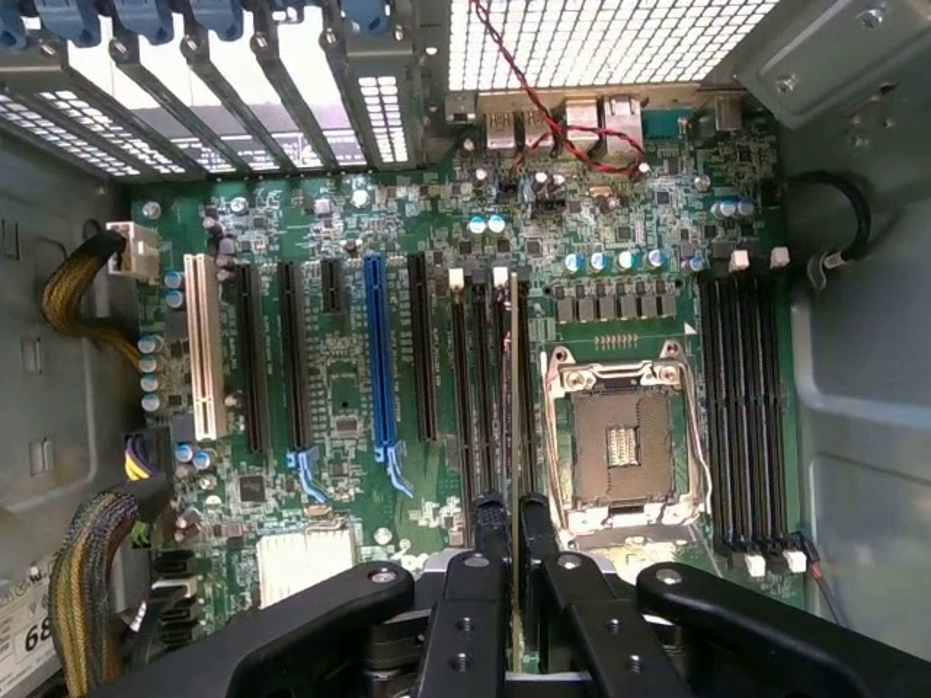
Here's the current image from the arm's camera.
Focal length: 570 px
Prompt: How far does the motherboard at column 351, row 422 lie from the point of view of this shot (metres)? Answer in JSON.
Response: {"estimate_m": 0.278}

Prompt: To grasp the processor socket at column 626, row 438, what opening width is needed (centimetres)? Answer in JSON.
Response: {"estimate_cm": 7.4}

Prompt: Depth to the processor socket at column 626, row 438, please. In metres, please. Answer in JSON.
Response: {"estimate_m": 0.284}

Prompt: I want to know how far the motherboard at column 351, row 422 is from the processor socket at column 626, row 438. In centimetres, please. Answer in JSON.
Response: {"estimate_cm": 13.6}

